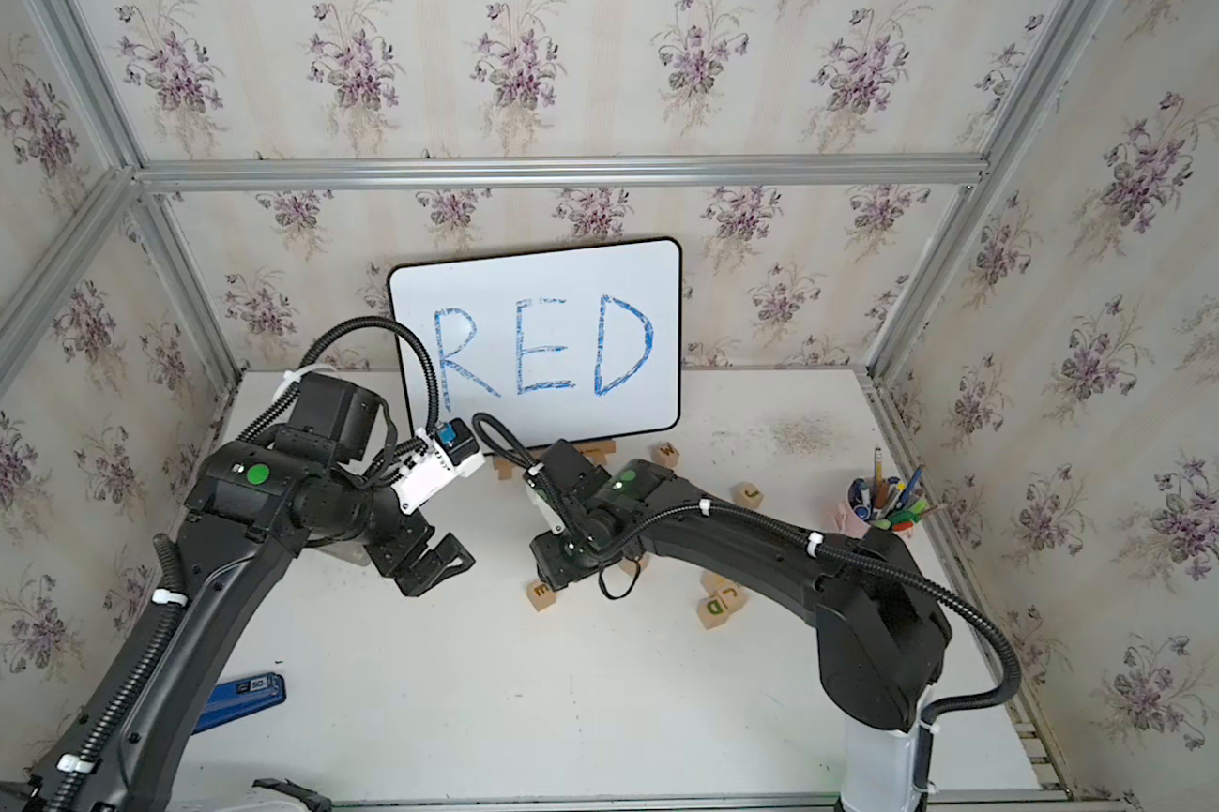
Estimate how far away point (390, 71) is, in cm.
88.6
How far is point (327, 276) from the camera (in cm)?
111.2
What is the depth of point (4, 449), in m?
0.75
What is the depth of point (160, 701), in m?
0.40
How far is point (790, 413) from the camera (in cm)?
118.3
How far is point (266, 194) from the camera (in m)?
1.01
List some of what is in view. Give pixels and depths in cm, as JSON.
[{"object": "coloured pens in cup", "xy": [885, 503], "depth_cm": 92.8}]
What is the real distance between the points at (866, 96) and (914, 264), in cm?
31.4
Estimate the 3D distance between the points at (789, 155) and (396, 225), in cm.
58.8
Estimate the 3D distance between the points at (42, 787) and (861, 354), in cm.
128.5
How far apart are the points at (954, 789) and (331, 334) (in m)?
0.86
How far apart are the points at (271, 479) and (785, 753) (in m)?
0.70
